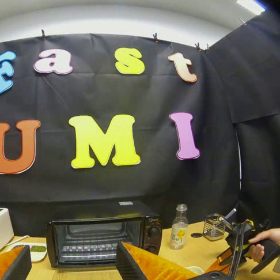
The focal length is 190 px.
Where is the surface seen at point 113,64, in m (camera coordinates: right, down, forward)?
(-0.116, -0.511, 1.010)

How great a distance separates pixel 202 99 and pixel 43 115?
0.897 metres

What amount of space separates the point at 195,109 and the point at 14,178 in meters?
1.046

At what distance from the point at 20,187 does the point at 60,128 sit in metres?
0.387

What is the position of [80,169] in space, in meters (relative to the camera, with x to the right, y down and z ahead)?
(-0.276, 0.158, 0.823)

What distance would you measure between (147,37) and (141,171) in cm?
110.5

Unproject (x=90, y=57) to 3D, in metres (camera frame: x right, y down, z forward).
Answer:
(-0.243, -0.570, 0.981)

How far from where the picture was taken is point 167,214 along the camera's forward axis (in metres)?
0.880

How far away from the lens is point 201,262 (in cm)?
46.7

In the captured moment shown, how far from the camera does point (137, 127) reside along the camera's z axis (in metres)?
0.946

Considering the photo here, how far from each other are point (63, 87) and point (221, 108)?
0.933 metres

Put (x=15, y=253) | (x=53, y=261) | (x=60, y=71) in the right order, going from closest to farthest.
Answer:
(x=15, y=253)
(x=53, y=261)
(x=60, y=71)

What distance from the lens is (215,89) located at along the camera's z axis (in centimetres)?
110.3

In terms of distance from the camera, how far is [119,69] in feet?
3.279

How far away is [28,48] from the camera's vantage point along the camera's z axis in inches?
34.45

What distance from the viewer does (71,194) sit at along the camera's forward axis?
76.9cm

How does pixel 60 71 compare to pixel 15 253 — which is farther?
pixel 60 71

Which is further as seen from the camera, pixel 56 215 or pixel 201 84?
pixel 201 84

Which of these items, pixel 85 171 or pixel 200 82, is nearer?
pixel 85 171

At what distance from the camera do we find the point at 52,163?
785mm

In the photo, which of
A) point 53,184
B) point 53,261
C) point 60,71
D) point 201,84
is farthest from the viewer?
point 201,84

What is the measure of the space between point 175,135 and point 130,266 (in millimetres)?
902

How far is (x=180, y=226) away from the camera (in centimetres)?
56.3
